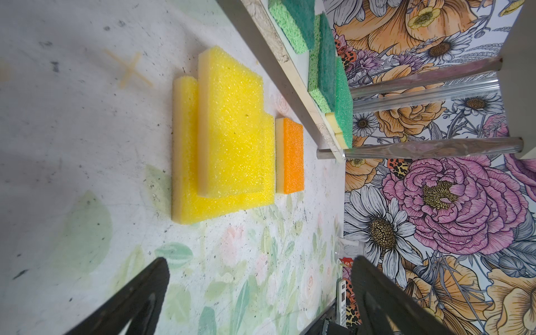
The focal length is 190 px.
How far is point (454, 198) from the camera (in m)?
0.642
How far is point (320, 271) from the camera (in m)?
0.488
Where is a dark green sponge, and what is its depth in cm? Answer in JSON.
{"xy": [293, 13], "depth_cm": 18.0}
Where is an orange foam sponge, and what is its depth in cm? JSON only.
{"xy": [289, 130], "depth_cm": 30.8}
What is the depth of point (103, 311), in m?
0.063
